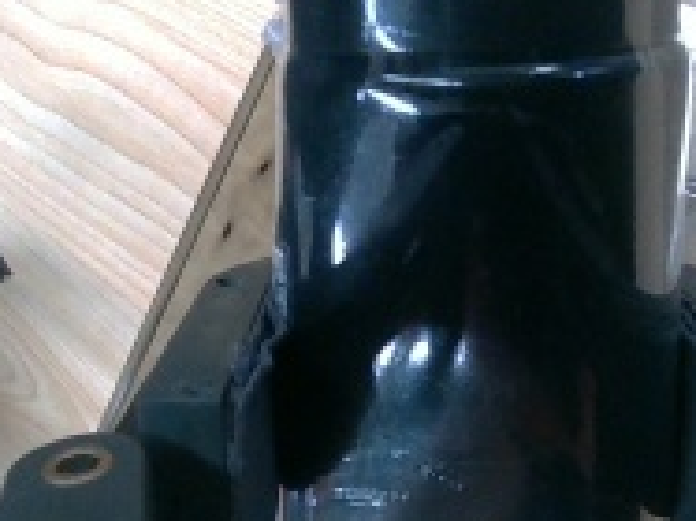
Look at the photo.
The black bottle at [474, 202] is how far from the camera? From where the picture was taken, the black bottle at [474, 202] is about 7.4 centimeters away.
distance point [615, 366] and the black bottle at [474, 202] As the crow flies, point [615, 366] to the black bottle at [474, 202] is 2.2 centimeters.
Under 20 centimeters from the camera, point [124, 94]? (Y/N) N
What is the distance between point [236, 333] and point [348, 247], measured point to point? A string stretched from point [236, 333] to point [348, 247] would measure 1.5 centimeters.
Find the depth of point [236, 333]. Point [236, 333] lies at roughly 8.3 centimeters from the camera.
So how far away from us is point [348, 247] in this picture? In camera coordinates, point [348, 247] has a depth of 7.8 centimeters.
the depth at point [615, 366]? The depth of point [615, 366] is 7.7 centimeters.
